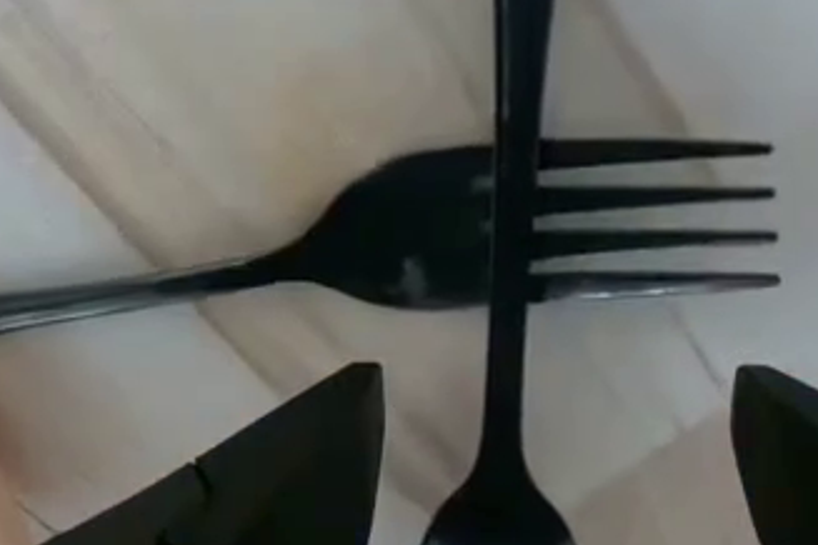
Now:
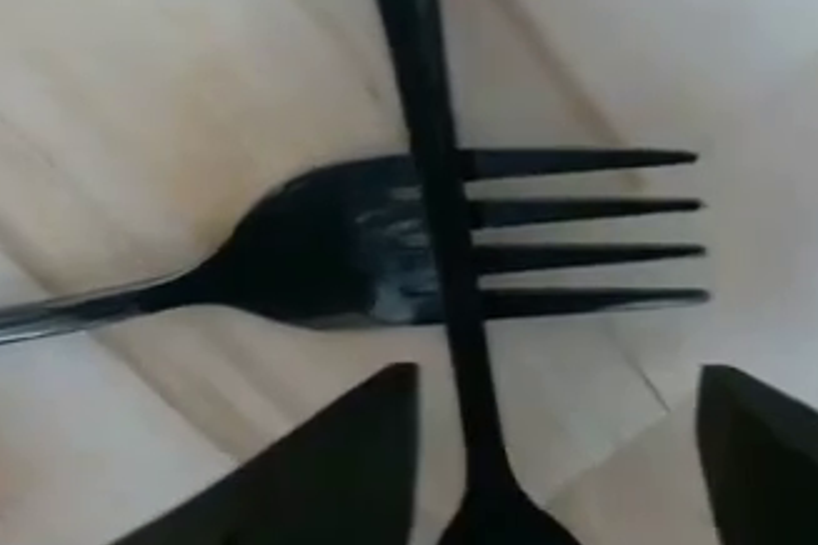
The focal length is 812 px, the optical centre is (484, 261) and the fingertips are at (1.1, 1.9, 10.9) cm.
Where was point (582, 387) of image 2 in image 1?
[645, 368]
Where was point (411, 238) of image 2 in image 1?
[484, 223]
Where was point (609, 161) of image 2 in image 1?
[683, 151]
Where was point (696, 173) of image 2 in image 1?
[770, 164]
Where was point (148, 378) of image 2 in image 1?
[241, 350]
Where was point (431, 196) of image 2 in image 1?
[503, 183]
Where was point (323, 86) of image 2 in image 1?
[422, 83]
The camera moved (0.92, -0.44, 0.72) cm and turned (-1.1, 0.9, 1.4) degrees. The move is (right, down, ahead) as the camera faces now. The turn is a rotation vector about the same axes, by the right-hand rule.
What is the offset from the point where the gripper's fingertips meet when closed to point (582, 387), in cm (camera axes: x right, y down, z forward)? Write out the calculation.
Match in image 1: (645, 368)
Lens distortion: small
Without the rotation = (645, 368) rotated by (1.1, -0.9, -1.4) degrees = (634, 348)
Shift in x = 634 - 582 = 52 px
Pixels from centre = 634 - 484 = 150 px
Depth = (focal length × move right - pixels from centre × move ahead) / shift = (812 × 0.92 - 150 × 0.72) / 52 = (747.04 - 108) / 52 = 639.04 / 52 = 12.3 cm
Right of the camera = (x - centre x) × depth / focal length = (582 - 484) × 12.3 / 812 = 1.5 cm
Down from the camera = (y - centre y) × depth / focal length = (387 - 261) × 12.3 / 812 = 1.9 cm
From the fingertips = (right, down, depth) - fingertips = (1.5, 1.9, 12.3) - (1.1, 1.9, 10.9) = (0.4, 0.0, 1.4) cm
Between the fingers? maybe
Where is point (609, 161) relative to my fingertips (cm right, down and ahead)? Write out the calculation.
Match in image 1: (683, 151)
Lens distortion: small
Without the rotation = (683, 151) rotated by (1.1, -0.9, -1.4) degrees = (667, 131)
Shift in x = 667 - 609 = 58 px
Pixels from centre = 667 - 484 = 183 px
Depth = (focal length × move right - pixels from centre × move ahead) / shift = (812 × 0.92 - 183 × 0.72) / 58 = (747.04 - 131.76) / 58 = 615.28 / 58 = 10.6 cm
Right of the camera = (x - centre x) × depth / focal length = (609 - 484) × 10.6 / 812 = 1.6 cm
Down from the camera = (y - centre y) × depth / focal length = (161 - 261) × 10.6 / 812 = -1.3 cm
From the fingertips = (right, down, depth) - fingertips = (1.6, -1.3, 10.6) - (1.1, 1.9, 10.9) = (0.5, -3.2, -0.3) cm
Between the fingers? no
